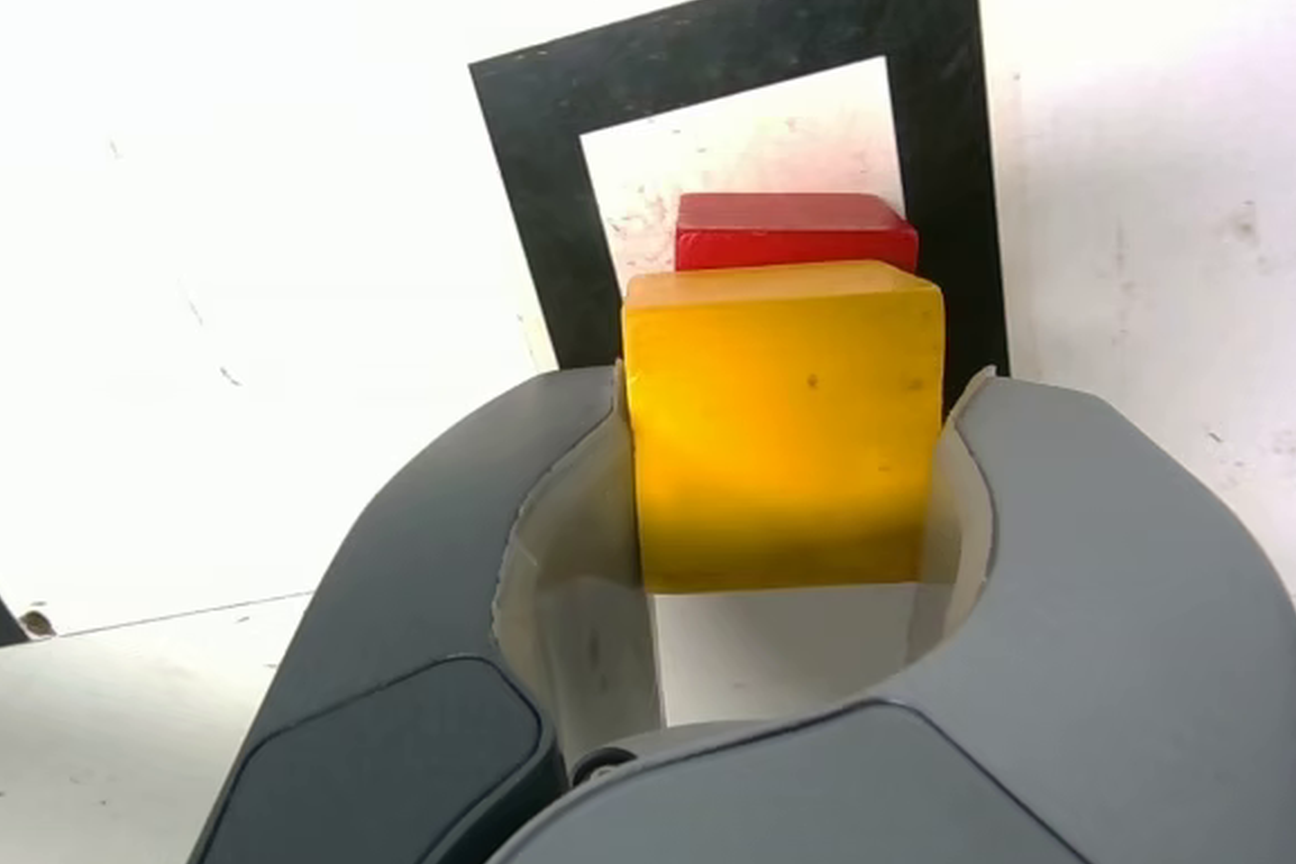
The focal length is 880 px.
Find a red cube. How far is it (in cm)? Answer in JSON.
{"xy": [726, 227], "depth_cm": 14.8}
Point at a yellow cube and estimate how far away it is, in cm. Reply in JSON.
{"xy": [751, 481], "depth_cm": 11.1}
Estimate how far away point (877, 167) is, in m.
0.18
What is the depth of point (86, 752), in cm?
26.0
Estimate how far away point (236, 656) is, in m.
0.24
